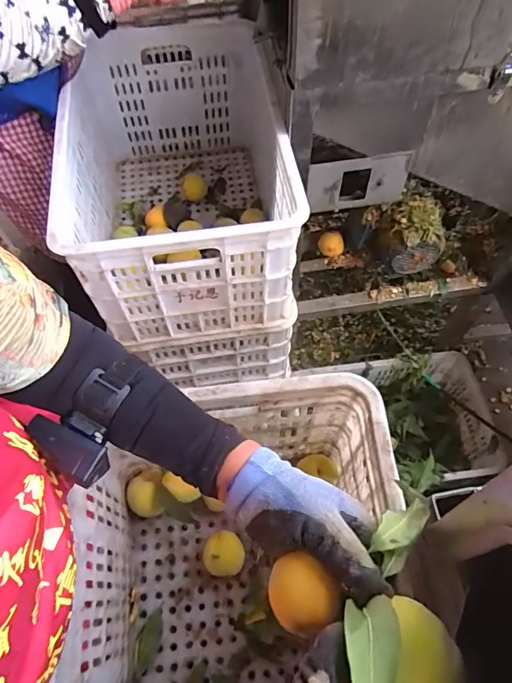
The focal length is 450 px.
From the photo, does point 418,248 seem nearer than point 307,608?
No

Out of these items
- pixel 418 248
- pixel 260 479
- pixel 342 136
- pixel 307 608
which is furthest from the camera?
pixel 418 248

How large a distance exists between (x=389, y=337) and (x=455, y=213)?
0.498 m

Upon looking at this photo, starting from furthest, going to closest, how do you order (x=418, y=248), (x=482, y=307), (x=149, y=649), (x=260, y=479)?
(x=482, y=307)
(x=418, y=248)
(x=149, y=649)
(x=260, y=479)

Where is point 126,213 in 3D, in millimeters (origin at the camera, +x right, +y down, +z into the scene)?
(-280, -276, 980)

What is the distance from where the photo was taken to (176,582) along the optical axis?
654 mm

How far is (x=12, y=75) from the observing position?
59.7cm

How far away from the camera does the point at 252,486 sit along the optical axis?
0.341 meters

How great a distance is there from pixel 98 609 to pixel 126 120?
92.6 cm

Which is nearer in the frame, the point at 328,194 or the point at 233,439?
the point at 233,439

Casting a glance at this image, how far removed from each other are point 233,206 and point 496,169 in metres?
0.549

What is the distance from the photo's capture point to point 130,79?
36.07 inches

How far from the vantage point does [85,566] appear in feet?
1.538

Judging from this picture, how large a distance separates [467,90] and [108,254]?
62.8 cm

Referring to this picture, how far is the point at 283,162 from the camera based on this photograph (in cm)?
69.5

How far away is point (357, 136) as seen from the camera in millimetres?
757

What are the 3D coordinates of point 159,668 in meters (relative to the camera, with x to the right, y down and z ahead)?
(-0.131, 0.441, 0.605)

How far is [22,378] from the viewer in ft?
1.069

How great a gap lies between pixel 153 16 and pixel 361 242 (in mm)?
694

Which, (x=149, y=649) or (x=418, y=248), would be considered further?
(x=418, y=248)

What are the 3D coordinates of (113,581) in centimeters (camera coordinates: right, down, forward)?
(-17.5, 29.4, 55.0)

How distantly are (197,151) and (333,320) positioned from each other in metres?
0.859

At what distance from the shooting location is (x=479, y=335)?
5.533 ft
